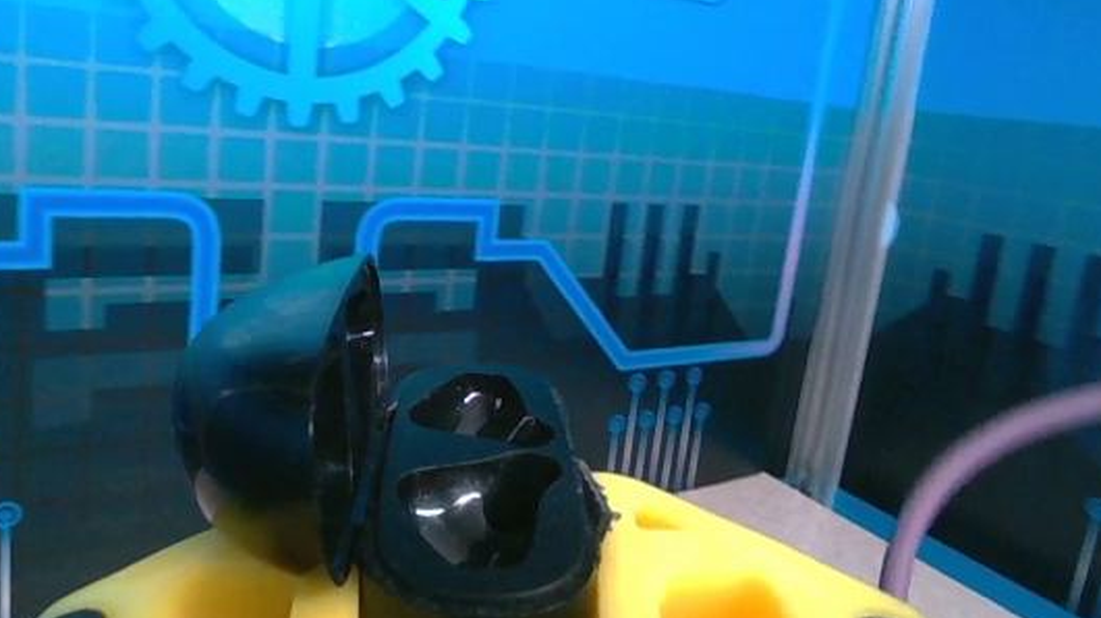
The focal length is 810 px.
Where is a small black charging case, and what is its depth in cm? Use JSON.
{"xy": [450, 486], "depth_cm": 7.7}
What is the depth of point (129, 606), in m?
0.06
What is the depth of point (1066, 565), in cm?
69.5
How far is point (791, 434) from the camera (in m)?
0.90
